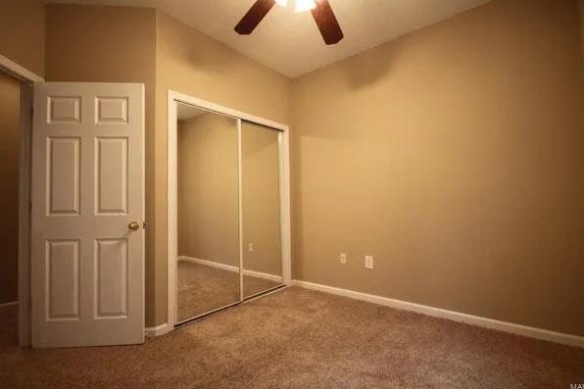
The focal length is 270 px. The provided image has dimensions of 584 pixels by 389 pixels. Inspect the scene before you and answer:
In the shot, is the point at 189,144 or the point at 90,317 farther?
the point at 189,144

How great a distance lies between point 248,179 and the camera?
344 cm

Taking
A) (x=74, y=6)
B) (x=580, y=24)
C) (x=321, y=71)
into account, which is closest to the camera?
(x=580, y=24)

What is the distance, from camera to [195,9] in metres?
2.34

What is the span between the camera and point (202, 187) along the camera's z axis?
354 cm

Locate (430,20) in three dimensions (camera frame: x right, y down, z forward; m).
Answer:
(1.28, -1.61, 2.47)

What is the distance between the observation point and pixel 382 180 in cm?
281

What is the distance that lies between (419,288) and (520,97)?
1825 mm

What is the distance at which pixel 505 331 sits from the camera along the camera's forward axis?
7.08 feet

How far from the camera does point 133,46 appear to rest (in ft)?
7.49

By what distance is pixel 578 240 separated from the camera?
1.91 metres

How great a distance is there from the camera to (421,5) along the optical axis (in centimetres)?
229

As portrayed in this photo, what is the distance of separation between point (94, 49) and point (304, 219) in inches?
103

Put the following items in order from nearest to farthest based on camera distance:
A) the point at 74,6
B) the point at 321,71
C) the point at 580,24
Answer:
the point at 580,24
the point at 74,6
the point at 321,71

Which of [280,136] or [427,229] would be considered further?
[280,136]

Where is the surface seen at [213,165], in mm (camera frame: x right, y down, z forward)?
(-1031, -388, 3582)

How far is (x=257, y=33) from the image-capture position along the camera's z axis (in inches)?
106

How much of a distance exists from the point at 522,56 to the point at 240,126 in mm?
2571

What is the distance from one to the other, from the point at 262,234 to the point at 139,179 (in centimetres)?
173

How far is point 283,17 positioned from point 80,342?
3.12 metres

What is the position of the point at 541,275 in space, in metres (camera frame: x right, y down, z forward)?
(1.89, 0.61, 2.04)

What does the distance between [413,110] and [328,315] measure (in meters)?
2.13

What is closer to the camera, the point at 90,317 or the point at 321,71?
the point at 90,317
